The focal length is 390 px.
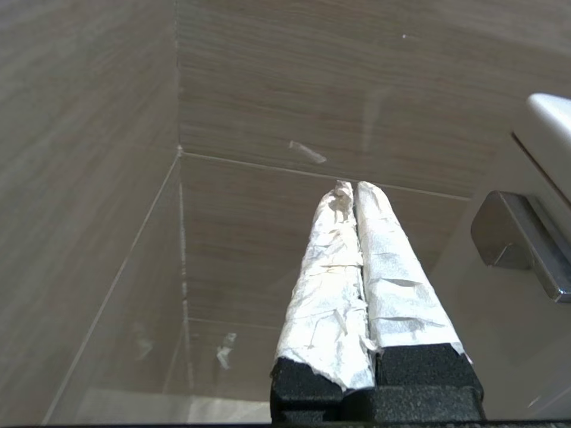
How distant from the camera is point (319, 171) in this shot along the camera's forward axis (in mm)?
420

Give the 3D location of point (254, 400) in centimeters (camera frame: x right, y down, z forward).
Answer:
(-6.0, 37.3, 76.7)

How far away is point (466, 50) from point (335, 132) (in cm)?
14.0

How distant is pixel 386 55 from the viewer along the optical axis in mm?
342

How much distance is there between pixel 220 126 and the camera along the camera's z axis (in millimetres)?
380

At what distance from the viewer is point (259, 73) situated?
34.8 cm

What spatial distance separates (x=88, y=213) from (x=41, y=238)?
5.0 centimetres

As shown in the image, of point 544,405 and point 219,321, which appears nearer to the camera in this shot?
point 544,405

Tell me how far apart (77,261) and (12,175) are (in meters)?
0.082

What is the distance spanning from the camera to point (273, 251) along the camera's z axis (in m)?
0.493

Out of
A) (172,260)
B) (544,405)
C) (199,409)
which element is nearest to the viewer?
(544,405)

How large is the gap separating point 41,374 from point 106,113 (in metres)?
0.149

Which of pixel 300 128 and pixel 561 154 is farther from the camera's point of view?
pixel 300 128

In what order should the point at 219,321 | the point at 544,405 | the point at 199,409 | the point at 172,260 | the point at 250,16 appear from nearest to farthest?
the point at 544,405
the point at 250,16
the point at 172,260
the point at 219,321
the point at 199,409

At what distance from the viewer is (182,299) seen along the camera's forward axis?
535 millimetres

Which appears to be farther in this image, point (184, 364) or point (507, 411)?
point (184, 364)

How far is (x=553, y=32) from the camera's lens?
0.326 metres

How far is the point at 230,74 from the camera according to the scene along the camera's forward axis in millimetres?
349

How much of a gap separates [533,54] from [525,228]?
0.725ft

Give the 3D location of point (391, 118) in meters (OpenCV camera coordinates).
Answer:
(0.108, -0.097, 0.384)

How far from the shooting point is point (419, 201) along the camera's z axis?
0.453m

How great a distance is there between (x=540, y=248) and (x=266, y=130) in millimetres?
263

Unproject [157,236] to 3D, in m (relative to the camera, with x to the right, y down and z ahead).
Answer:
(-0.123, 0.022, 0.385)
